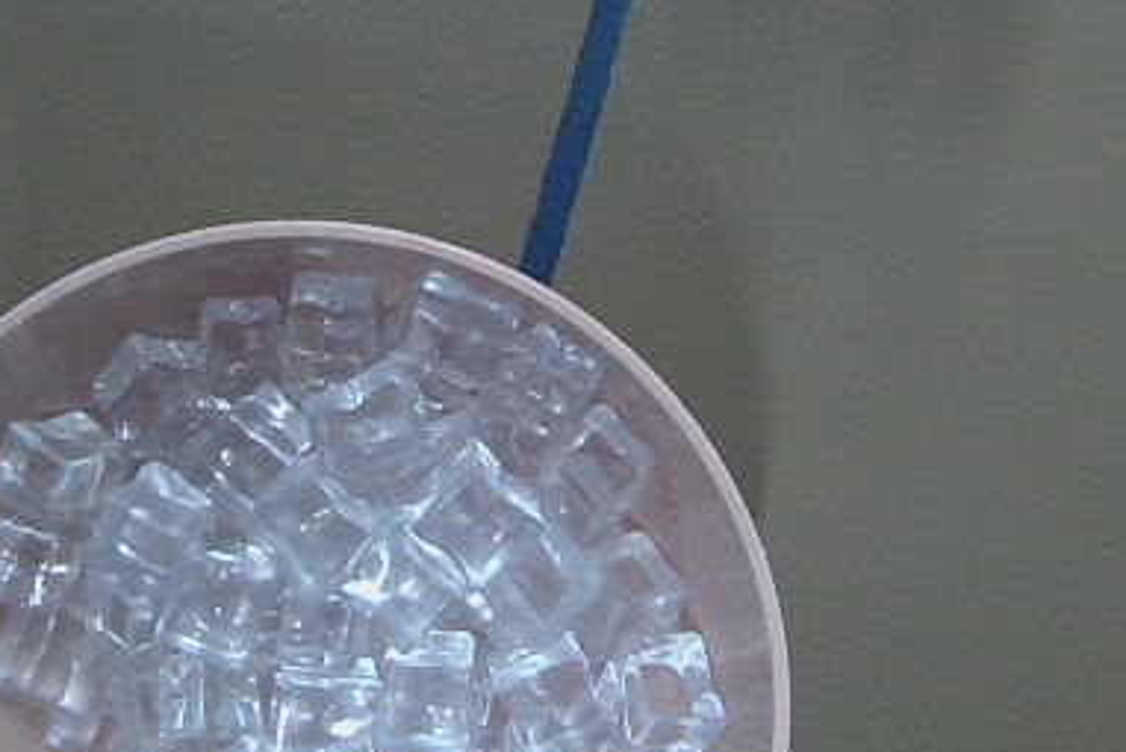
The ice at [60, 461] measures 25 mm across.
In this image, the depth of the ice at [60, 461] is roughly 325 mm.
